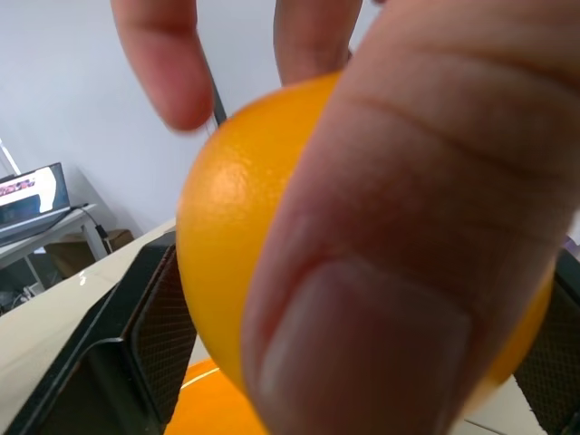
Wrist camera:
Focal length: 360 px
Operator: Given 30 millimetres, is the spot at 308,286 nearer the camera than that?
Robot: no
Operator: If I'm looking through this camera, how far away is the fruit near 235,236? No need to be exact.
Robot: 6 centimetres
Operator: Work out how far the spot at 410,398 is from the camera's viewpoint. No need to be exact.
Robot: 4 centimetres
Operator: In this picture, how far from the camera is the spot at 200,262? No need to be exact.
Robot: 6 centimetres
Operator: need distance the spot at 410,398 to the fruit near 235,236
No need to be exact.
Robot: 3 centimetres
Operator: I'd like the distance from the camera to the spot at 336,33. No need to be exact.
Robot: 10 centimetres
